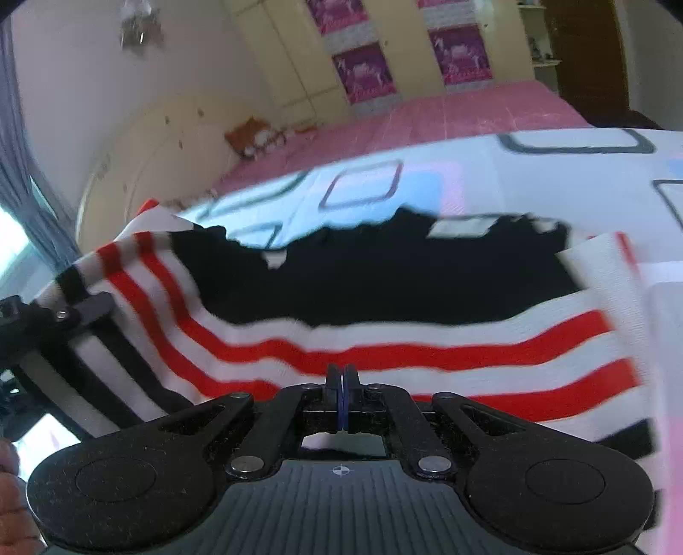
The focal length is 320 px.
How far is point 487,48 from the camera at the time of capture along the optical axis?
4.947 feet

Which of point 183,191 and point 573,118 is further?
point 183,191

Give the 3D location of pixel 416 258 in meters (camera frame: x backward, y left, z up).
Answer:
(-0.245, -0.056, 0.030)

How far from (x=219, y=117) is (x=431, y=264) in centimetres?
186.9

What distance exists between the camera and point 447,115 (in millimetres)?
1163

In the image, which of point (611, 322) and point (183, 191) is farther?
point (183, 191)

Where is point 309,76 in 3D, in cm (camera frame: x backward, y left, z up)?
(-194.6, 25.5, 162.1)

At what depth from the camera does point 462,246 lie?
23.5 centimetres

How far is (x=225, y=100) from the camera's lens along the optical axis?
161.1 centimetres

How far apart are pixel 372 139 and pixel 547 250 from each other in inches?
49.35

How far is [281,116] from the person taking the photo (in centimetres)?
219.6

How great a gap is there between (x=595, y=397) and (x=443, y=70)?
2333 mm

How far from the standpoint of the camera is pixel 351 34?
1.657m

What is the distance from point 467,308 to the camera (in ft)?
0.629

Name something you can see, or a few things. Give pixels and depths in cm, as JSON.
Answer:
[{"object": "bed", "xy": [555, 171], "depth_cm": 27.2}, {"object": "striped knit garment", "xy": [384, 325], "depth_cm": 20.4}]

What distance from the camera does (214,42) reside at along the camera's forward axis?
4.873 feet

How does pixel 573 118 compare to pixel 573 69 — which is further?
pixel 573 69

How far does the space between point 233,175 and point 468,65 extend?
5.636 ft
